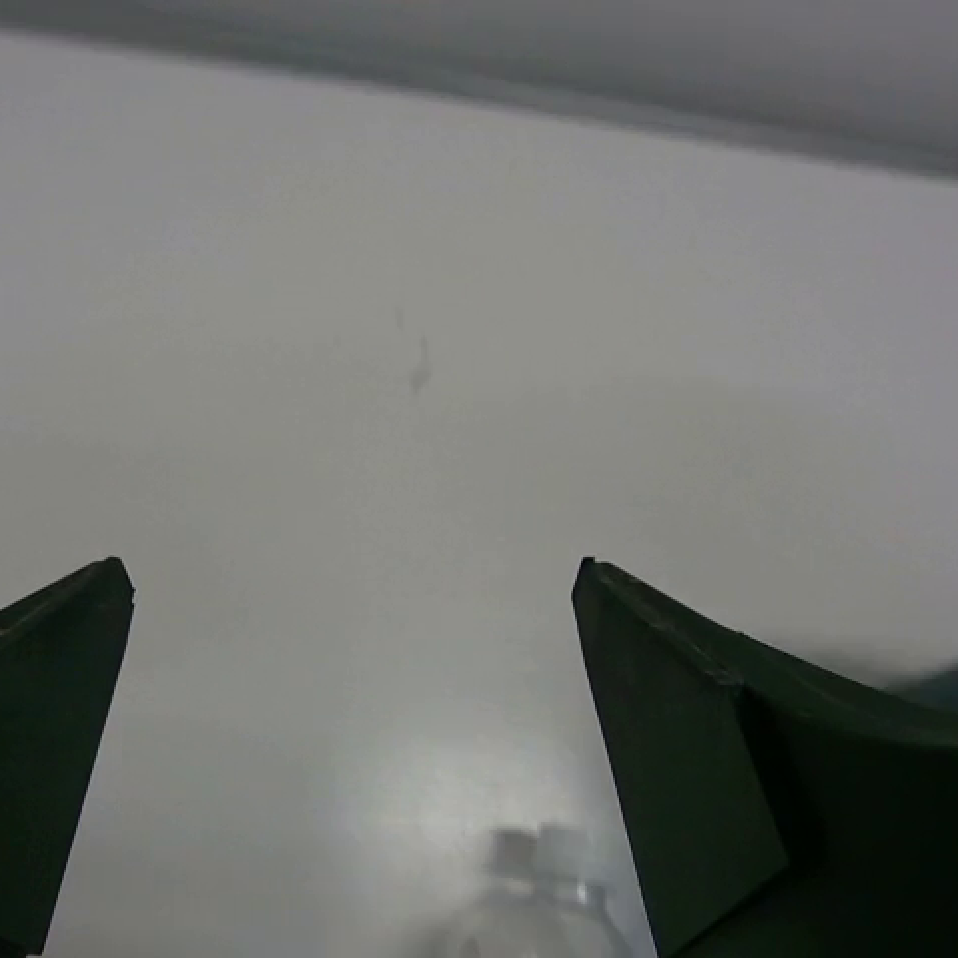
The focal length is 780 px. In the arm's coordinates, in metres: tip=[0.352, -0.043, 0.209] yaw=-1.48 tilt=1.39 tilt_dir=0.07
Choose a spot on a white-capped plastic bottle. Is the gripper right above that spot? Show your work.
White-capped plastic bottle: pixel (557, 917)
Where the gripper would land: (295, 762)
Offset right in the picture: about 0.107 m
Offset up in the picture: about -0.057 m
Picture right, in the arm's axes = (cos(yaw), sin(yaw)) = (cos(-1.48), sin(-1.48)) = (0.091, -0.996)
Picture up, in the arm's axes = (-sin(yaw), cos(yaw)) = (0.996, 0.091)
Move = offset right * picture right + offset up * picture up = 0.107 * (0.091, -0.996) + (-0.057) * (0.996, 0.091) = (-0.047, -0.112) m
New position = tip + move = (0.352, -0.043) + (-0.047, -0.112) = (0.305, -0.155) m
Length of the move = sqrt((-0.047)^2 + (-0.112)^2) = 0.121 m
Lined up (within 0.02 m)? 0.121 >= 0.02, so no
